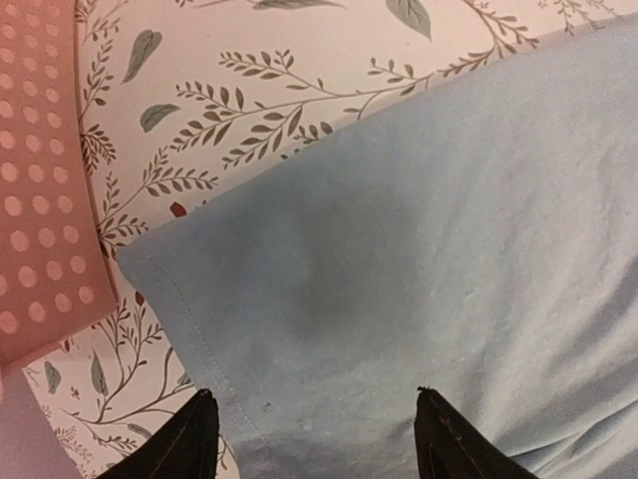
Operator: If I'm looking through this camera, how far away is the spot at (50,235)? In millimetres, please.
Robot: 120
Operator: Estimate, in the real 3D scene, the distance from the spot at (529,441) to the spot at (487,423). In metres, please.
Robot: 0.028
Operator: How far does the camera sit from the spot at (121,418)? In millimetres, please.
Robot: 170
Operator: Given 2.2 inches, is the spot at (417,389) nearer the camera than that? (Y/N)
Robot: N
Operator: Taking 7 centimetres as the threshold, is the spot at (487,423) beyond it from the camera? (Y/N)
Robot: Y
